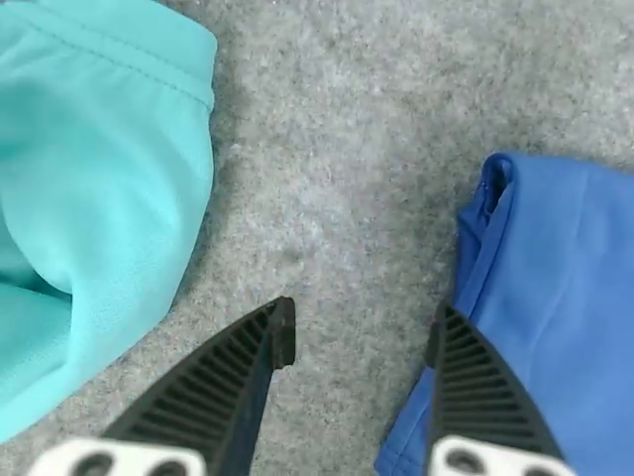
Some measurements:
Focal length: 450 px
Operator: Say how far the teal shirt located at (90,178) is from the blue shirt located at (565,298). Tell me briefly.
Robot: Roughly 20cm.
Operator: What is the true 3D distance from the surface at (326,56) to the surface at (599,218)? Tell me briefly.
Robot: About 14cm apart.
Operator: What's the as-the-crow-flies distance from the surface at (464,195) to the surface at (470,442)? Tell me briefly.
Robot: Roughly 15cm in a straight line.
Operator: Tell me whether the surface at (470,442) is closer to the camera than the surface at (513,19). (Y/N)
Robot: Y
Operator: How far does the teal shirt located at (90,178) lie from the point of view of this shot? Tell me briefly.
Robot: 16cm from the camera.
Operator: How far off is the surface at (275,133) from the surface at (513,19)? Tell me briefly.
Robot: Just about 12cm.
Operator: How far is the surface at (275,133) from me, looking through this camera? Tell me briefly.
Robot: I'd estimate 20cm.
